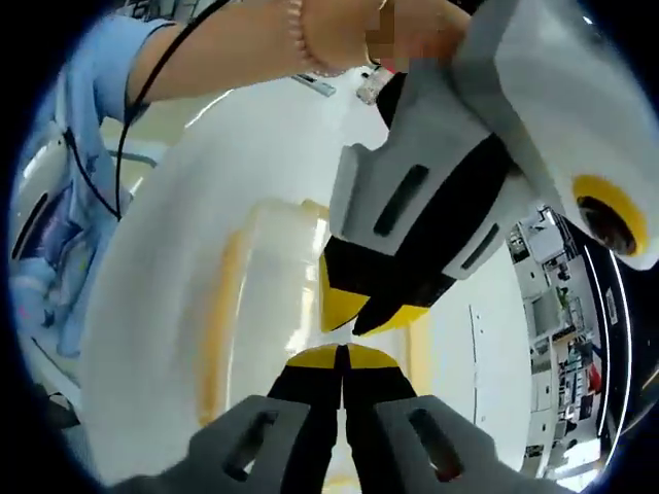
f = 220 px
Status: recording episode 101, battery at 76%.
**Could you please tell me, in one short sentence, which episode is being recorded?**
Episode 101 is being recorded.

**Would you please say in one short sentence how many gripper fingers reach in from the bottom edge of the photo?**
Two gripper fingers reach in from the bottom edge.

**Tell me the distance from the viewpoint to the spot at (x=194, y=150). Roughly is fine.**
About 8 inches from the camera.

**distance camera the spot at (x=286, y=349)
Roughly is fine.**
I'd say 7 inches.

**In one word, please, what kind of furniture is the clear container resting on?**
Table

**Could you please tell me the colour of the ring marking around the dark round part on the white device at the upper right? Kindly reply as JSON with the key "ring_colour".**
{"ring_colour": "yellow"}

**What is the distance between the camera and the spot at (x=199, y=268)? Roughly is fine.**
I'd say 7 inches.

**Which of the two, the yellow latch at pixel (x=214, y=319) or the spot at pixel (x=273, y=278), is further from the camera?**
It would be the spot at pixel (x=273, y=278).

